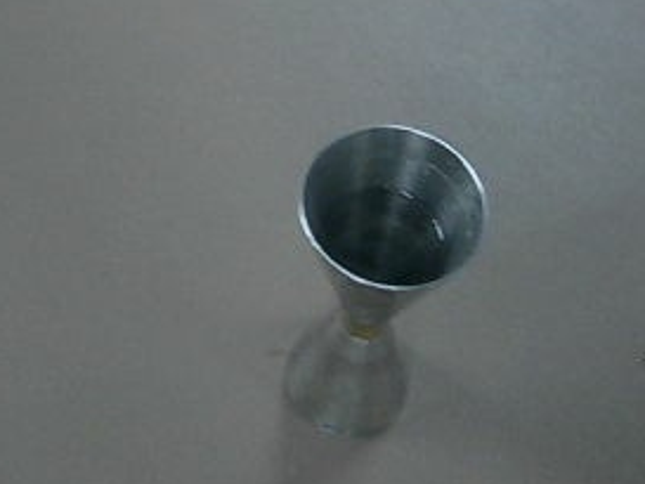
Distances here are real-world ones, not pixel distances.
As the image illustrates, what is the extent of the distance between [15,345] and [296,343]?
96 mm

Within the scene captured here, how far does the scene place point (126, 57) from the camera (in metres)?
0.434

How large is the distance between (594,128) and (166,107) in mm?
167

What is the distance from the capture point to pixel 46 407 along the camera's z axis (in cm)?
36.5

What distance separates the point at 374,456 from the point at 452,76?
0.158 m

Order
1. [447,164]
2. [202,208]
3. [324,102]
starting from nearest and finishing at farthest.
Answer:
[447,164]
[202,208]
[324,102]

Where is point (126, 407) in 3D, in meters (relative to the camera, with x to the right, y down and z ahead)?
(-0.065, 0.054, 0.367)

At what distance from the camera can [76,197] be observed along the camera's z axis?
15.84 inches

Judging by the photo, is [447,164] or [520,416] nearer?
[447,164]

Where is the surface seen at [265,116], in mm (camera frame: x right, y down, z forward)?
(-22, -49, 425)

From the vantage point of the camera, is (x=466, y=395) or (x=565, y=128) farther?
(x=565, y=128)

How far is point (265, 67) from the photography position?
0.437 meters

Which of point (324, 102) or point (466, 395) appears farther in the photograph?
point (324, 102)

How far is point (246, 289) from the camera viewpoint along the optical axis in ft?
1.281

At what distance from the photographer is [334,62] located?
1.443 feet

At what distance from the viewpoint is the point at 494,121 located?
0.432m

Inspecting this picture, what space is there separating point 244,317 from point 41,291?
0.236 feet

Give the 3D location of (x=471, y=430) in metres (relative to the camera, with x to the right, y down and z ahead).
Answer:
(0.048, 0.061, 0.373)

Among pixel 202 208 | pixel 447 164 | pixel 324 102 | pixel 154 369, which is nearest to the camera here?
pixel 447 164

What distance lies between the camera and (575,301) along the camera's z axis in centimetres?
39.8

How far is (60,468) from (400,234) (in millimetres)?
138

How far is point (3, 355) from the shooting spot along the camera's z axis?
37.2cm

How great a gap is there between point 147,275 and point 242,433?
6.6 cm
